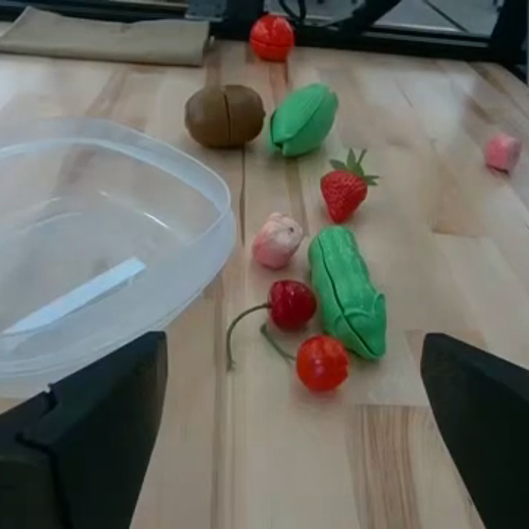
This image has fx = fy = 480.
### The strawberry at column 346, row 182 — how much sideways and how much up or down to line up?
4.8 centimetres right and 0.1 centimetres up, then it's aligned.

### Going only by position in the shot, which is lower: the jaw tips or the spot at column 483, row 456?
The spot at column 483, row 456 is lower in the shot.

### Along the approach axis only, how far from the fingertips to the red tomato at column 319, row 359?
About 8.6 centimetres along the axis.

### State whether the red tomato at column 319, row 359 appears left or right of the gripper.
Looks like right.

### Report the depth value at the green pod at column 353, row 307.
Around 22.6 centimetres.

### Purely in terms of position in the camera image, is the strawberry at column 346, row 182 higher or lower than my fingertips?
In the camera image, the strawberry at column 346, row 182 appears higher than the fingertips.

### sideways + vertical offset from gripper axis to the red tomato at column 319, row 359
The alignment correction needed for the red tomato at column 319, row 359 in gripper coordinates is 1.8 centimetres right and 5.4 centimetres down.

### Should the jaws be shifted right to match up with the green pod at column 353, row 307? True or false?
true

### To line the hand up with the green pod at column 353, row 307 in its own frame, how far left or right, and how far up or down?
To line the gripper up with the green pod at column 353, row 307 in its own frame, it should move 3.6 centimetres right and 4.0 centimetres down.

